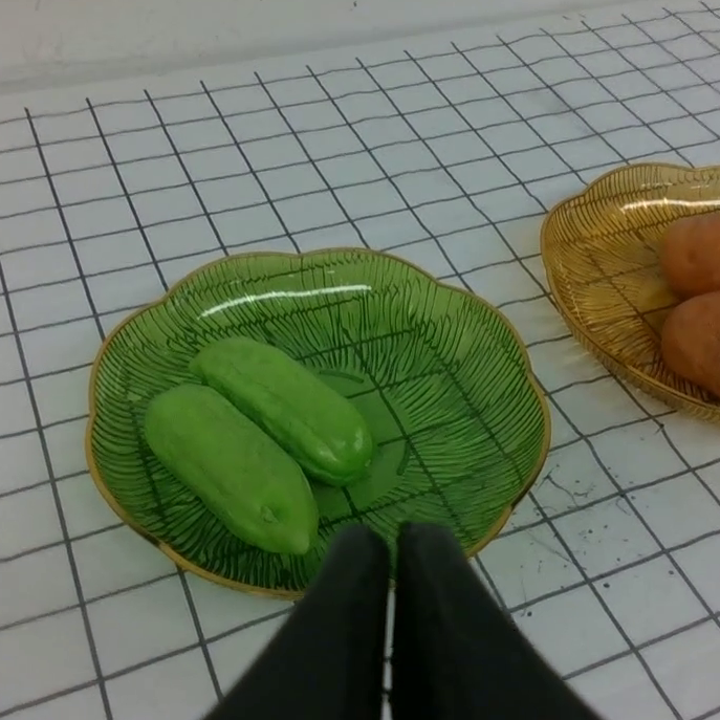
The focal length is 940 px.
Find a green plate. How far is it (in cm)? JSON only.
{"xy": [406, 342], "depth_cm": 59.5}
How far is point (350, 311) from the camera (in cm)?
59.5
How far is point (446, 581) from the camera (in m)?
0.098
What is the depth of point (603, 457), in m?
0.547
